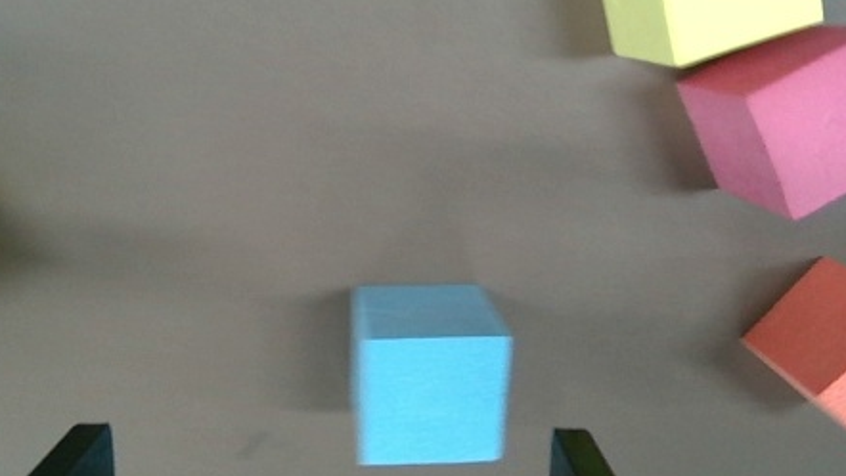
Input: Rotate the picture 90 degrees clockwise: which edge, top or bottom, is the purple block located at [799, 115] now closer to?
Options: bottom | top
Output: bottom
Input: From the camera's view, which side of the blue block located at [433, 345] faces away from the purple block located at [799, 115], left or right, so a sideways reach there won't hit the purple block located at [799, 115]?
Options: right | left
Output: left
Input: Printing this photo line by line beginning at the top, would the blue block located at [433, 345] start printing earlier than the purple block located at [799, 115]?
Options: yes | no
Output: no
